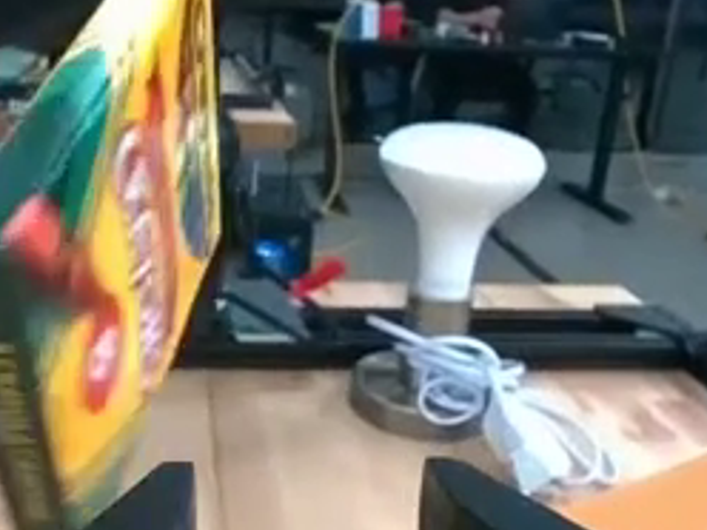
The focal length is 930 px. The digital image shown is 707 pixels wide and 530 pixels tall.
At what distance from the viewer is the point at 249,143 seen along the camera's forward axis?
1527 millimetres

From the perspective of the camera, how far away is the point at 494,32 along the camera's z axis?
4.24m

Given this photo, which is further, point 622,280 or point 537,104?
point 537,104

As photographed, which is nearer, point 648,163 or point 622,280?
point 622,280

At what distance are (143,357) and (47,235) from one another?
1.51 inches

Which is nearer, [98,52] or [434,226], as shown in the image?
[98,52]

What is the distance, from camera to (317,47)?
13.520 ft

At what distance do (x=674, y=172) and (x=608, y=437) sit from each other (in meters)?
4.72

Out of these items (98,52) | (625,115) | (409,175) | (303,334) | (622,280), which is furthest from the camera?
(625,115)

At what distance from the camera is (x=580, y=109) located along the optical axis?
4.82m

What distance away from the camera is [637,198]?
4781 millimetres

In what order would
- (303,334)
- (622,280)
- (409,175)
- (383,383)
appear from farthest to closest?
(622,280) → (303,334) → (383,383) → (409,175)

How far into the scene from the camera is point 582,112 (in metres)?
4.82

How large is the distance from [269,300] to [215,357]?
0.226 ft

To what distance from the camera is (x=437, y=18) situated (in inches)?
168.66

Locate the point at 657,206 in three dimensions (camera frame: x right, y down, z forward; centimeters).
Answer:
(141.4, -26.5, 464.1)

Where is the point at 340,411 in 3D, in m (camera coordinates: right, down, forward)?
(-0.009, 0.093, 0.586)

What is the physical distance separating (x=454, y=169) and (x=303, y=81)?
3.72 m

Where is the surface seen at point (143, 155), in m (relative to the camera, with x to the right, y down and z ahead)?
(-0.031, -0.016, 0.138)

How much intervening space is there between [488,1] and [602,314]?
3872mm

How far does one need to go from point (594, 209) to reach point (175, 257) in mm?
4486

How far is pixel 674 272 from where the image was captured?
146.67 inches

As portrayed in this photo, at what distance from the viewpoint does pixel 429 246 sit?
0.57 meters
